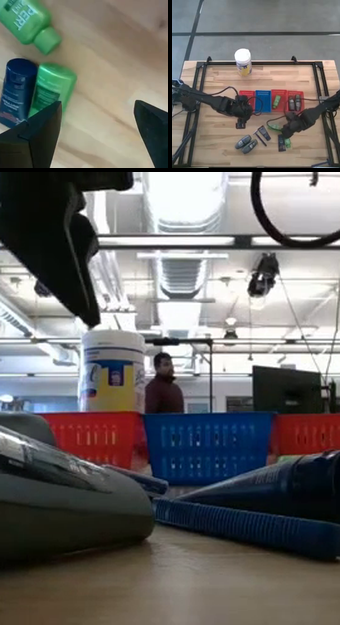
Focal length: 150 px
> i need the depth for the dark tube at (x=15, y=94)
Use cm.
Around 15.7 cm.
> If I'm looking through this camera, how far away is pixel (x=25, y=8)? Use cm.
Around 12.1 cm.
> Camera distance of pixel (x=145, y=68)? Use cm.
Around 14.7 cm.
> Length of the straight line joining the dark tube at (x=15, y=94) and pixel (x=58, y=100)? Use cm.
Around 4.7 cm.
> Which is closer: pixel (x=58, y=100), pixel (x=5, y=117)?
Pixel (x=58, y=100).
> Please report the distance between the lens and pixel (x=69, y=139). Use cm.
Around 19.8 cm.
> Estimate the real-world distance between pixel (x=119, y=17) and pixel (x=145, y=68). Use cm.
Around 5.4 cm.
